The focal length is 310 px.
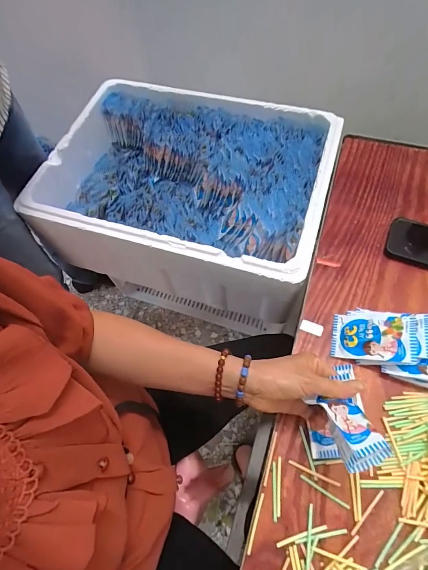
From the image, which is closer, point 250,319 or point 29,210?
point 29,210

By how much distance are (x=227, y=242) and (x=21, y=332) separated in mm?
498

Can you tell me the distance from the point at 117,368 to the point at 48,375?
149 millimetres

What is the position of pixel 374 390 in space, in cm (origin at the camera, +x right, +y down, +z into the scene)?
(21.8, 14.4, 42.7)

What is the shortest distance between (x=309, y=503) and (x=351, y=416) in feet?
0.474

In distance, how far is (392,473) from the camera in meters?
0.379

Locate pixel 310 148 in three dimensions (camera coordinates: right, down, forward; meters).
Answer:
(0.199, -0.280, 0.643)

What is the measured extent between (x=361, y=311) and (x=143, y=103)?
0.697 meters

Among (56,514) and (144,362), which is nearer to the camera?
(56,514)

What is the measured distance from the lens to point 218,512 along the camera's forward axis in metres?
0.892

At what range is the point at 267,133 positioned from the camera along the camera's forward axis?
697 millimetres

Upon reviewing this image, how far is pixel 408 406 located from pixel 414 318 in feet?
0.382

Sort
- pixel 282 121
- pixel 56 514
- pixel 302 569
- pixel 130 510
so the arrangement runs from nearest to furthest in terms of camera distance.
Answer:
pixel 56 514 → pixel 302 569 → pixel 130 510 → pixel 282 121

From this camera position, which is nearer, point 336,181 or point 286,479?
point 286,479

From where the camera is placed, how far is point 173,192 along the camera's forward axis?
0.759 m

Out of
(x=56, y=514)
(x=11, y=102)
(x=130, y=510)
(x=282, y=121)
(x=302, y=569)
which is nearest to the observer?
(x=56, y=514)

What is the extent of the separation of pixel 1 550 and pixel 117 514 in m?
0.154

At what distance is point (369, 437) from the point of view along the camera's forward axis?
11.43 inches

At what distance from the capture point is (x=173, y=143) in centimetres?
69.3

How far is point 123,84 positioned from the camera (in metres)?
0.724

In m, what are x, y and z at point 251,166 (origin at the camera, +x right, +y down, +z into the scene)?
(0.080, -0.253, 0.666)

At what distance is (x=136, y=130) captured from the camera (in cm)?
77.0

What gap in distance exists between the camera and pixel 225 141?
2.284ft
